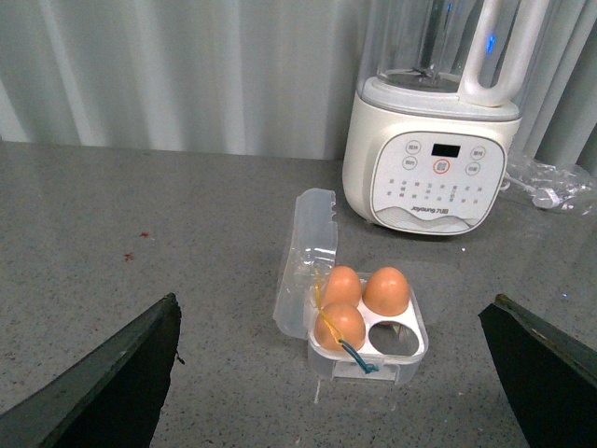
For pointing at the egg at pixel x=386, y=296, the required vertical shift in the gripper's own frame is down.
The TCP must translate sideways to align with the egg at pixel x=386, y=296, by 69 mm right.
